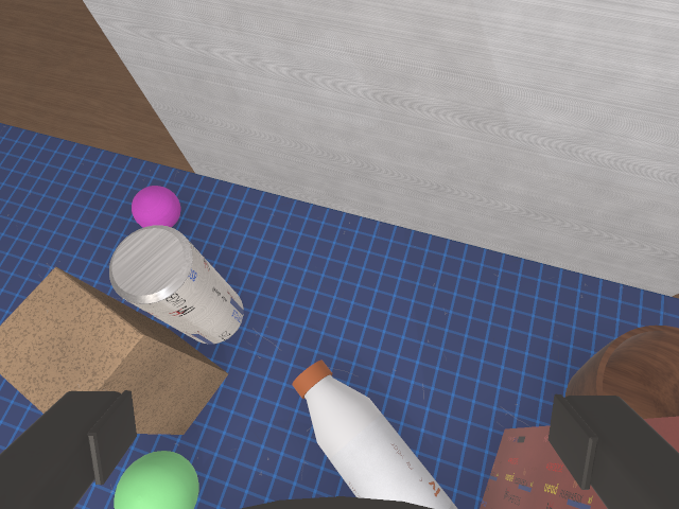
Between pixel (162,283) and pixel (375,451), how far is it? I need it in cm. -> 18 centimeters
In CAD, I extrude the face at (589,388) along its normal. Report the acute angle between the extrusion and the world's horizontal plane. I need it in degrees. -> 6 deg
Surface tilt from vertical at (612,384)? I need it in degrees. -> 90 deg
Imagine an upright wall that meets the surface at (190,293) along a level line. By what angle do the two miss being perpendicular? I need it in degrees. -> 90 deg
